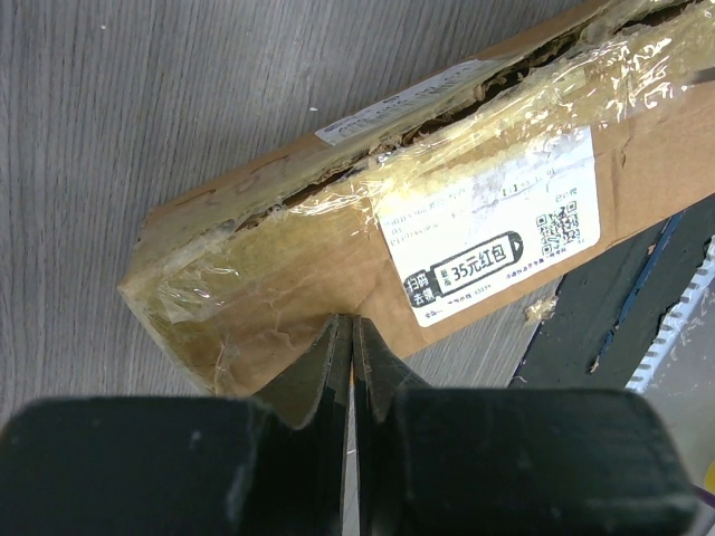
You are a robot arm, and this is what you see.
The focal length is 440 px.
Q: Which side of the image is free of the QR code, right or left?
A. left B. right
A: A
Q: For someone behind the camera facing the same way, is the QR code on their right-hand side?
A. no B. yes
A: B
